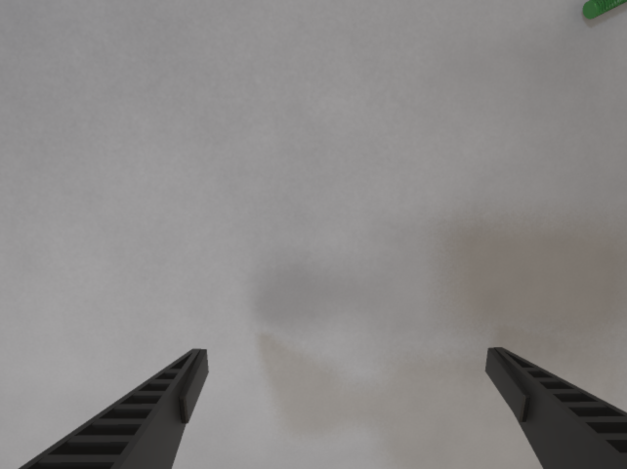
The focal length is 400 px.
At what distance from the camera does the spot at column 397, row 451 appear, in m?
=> 0.179 metres
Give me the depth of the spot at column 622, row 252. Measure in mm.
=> 163 millimetres
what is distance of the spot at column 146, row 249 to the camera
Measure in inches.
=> 5.5 inches
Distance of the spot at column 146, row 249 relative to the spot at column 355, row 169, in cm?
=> 7.9 centimetres
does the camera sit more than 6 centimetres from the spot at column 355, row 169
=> Yes
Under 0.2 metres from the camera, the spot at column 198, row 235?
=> Yes
